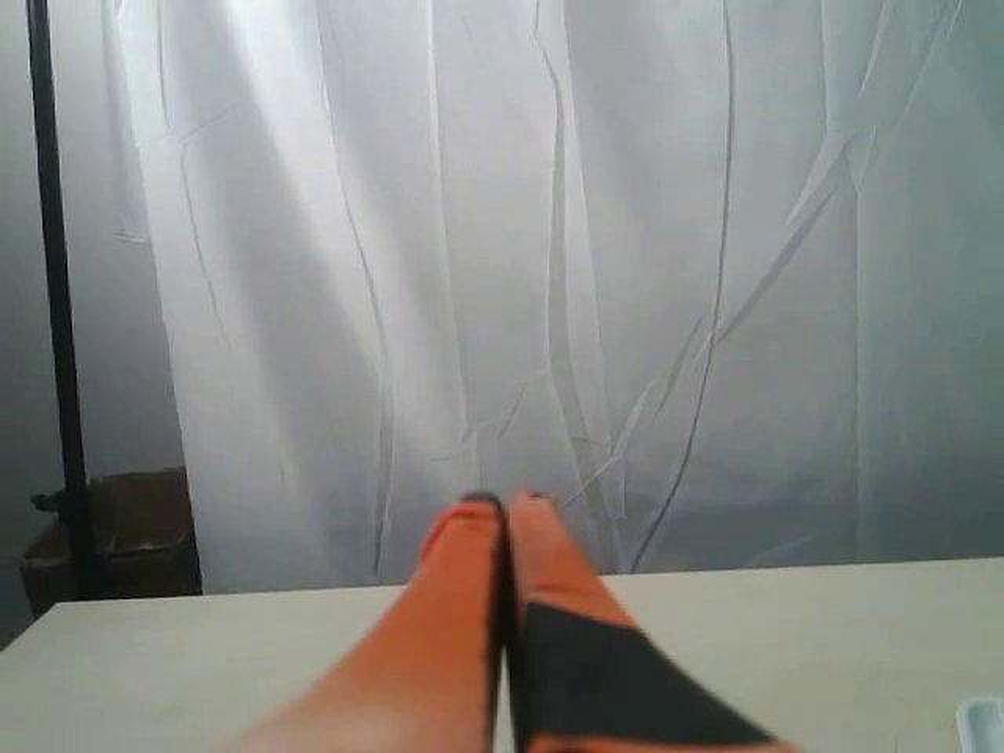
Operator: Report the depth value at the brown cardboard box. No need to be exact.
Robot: Approximately 85 centimetres.
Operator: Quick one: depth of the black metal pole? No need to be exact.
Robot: Approximately 78 centimetres.
